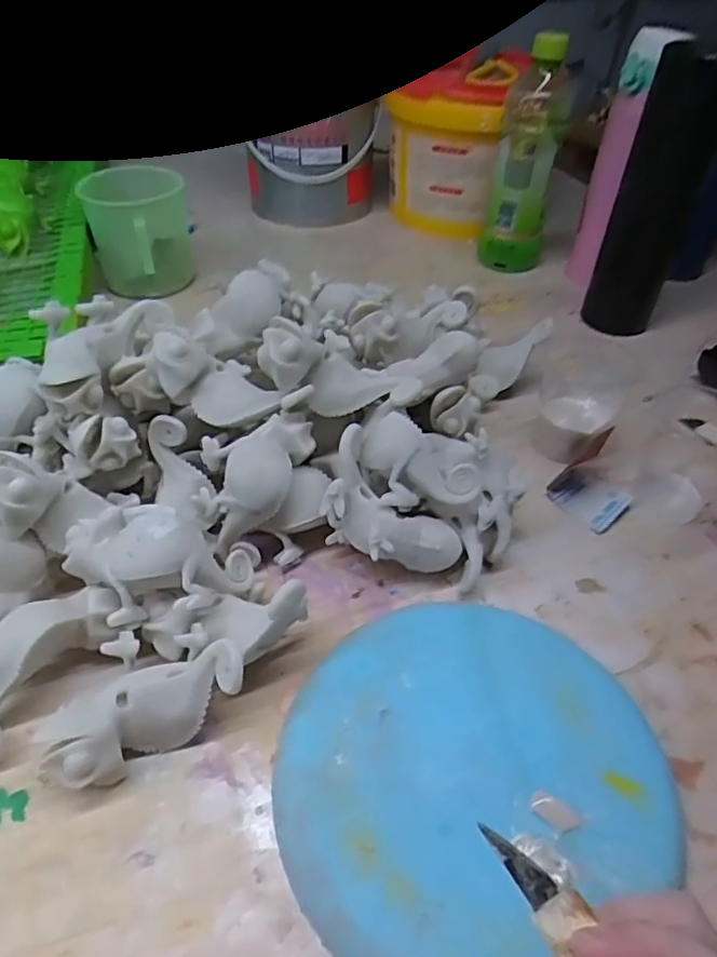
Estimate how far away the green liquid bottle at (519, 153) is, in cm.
62.5
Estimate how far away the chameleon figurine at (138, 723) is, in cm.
29.0
